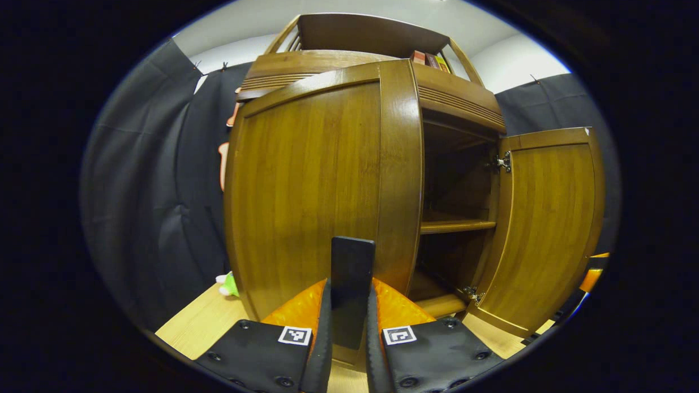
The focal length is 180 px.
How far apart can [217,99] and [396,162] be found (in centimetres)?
114.1

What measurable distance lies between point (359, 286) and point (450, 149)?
1.626 feet

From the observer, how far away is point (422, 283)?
0.537 metres

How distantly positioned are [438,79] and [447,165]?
34.8cm

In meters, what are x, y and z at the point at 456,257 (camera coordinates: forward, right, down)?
(0.468, 0.337, 0.214)

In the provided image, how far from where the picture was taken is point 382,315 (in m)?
0.079

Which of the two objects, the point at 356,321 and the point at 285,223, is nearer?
the point at 356,321

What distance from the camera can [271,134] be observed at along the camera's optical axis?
0.656 ft

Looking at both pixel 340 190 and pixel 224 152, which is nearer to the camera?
pixel 340 190

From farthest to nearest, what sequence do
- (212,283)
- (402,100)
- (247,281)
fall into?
(212,283) → (247,281) → (402,100)

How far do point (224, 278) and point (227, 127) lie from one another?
2.614ft

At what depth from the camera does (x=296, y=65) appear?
23.6 cm

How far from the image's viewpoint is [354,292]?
0.362 ft

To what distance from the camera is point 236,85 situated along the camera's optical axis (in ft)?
2.274

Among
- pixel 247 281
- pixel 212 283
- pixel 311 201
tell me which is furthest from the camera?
pixel 212 283

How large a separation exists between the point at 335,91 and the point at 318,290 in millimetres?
209

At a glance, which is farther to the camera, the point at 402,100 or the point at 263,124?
the point at 263,124

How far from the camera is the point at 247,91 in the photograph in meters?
0.223

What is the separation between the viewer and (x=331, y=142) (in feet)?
0.552

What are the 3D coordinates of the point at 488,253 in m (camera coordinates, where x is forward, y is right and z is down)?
(0.321, 0.335, 0.154)

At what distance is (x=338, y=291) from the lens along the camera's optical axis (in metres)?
0.114

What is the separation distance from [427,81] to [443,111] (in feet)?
0.265

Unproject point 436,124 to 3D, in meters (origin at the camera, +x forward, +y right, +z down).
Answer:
(0.285, 0.161, -0.153)
